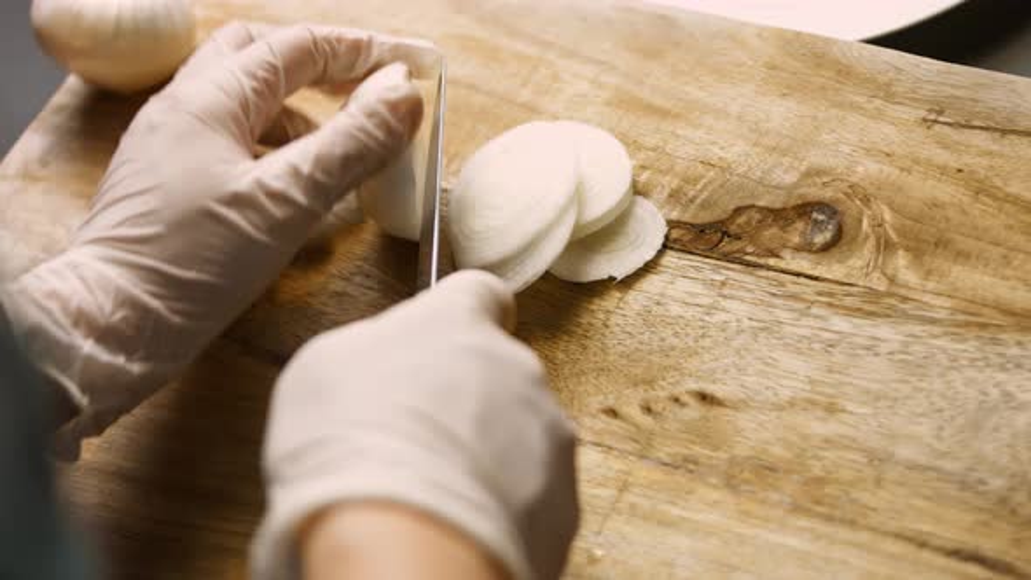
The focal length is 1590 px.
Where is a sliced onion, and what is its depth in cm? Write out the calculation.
Location: (511, 194)
Opposite edges: (456, 262), (561, 133)
Size in pixels = sqrt((561 - 456)**2 + (262 - 133)**2) = 166 px
Physical size ~ 6.2 cm
Distance from the camera = focal length * physical size / size in pixels = 1590 * 6.2 / 166 = 59.4 cm
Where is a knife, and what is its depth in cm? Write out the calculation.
Location: (434, 196)
Opposite edges: (429, 287), (442, 55)
Size in pixels = sqrt((442 - 429)**2 + (287 - 55)**2) = 232 px
Physical size ~ 8.5 cm
Distance from the camera = focal length * physical size / size in pixels = 1590 * 8.5 / 232 = 58.3 cm
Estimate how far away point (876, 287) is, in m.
0.600
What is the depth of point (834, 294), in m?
0.599
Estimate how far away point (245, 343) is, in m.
0.597
